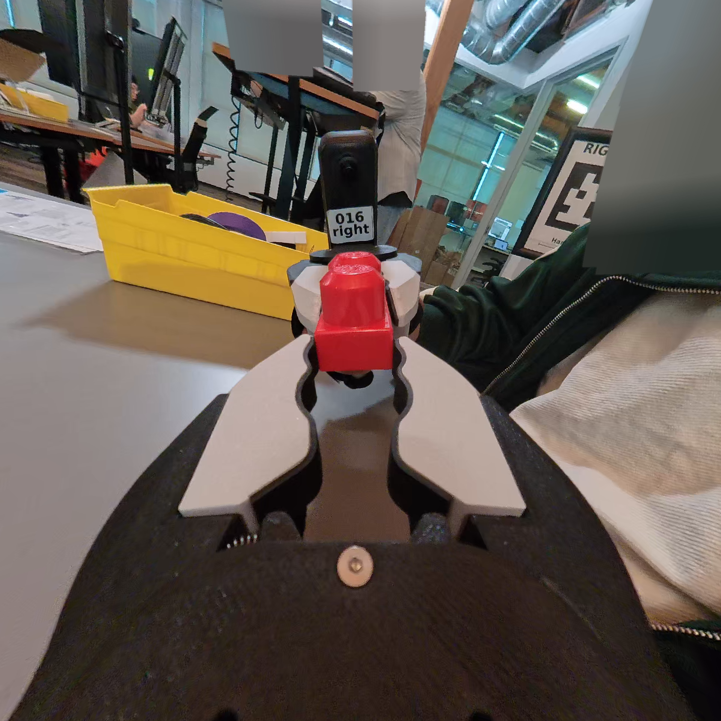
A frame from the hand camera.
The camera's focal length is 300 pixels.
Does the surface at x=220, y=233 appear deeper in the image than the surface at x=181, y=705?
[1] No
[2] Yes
[2]
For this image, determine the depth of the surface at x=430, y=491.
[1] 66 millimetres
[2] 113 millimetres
[1]
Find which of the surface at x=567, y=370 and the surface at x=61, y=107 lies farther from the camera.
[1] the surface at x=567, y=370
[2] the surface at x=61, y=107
[2]
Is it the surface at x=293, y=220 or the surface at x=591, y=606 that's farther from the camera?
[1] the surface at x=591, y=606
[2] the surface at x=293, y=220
[2]
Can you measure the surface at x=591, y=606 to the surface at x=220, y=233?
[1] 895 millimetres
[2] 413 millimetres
[2]
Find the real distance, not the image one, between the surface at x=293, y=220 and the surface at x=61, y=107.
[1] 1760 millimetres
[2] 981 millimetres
[1]
